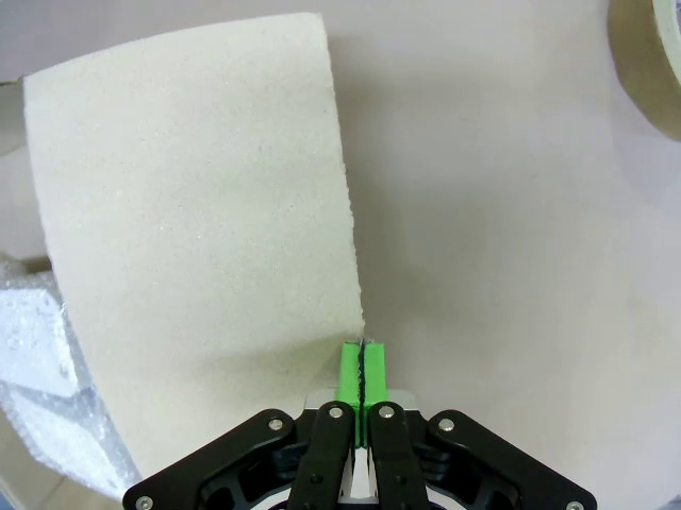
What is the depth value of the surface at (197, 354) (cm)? Roughly 14.0 cm.
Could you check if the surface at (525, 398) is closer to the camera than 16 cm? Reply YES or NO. NO
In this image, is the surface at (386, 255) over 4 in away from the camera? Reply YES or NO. YES
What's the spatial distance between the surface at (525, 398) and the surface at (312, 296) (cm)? About 17.9 cm.
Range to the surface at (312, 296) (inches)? That's 5.4 in.
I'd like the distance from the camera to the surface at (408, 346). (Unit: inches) 8.8 in or so.
